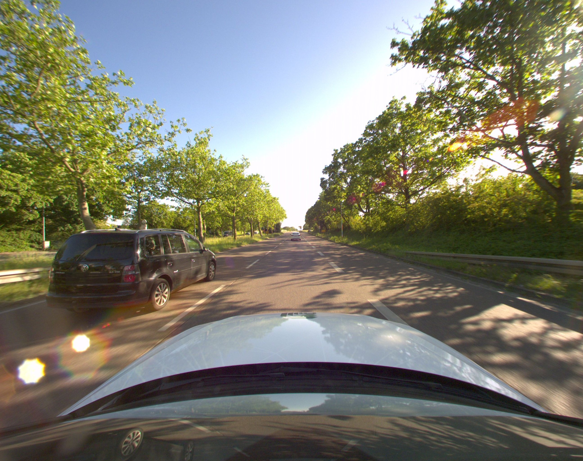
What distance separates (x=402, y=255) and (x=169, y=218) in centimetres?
5802

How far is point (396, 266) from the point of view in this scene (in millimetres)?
9653

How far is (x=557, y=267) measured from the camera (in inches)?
198

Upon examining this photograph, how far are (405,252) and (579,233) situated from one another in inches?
230

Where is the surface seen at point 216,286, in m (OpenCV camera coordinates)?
(-2.37, 1.68, 6.49)

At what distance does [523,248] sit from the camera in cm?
800

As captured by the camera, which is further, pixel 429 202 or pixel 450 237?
pixel 429 202

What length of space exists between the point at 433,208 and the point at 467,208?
524cm

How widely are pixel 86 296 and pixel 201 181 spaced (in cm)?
1743

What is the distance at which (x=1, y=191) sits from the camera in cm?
2383

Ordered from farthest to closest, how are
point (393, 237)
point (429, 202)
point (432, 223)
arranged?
point (393, 237)
point (432, 223)
point (429, 202)

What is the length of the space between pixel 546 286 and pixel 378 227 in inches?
861

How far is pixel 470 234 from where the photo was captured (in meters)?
11.7

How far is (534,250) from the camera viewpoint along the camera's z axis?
7.56 metres

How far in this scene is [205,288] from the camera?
20.6 ft

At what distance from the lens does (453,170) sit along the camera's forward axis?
17928mm

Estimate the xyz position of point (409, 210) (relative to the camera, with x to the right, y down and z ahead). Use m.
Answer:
(8.56, -1.38, 16.34)

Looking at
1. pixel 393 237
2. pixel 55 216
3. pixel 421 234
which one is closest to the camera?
pixel 421 234

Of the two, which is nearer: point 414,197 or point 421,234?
point 421,234

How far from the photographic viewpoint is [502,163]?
10387 mm

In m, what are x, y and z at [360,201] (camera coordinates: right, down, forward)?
(8.57, -3.61, 28.93)

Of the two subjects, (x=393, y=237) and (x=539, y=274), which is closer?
(x=539, y=274)

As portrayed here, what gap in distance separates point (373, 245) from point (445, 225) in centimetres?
529
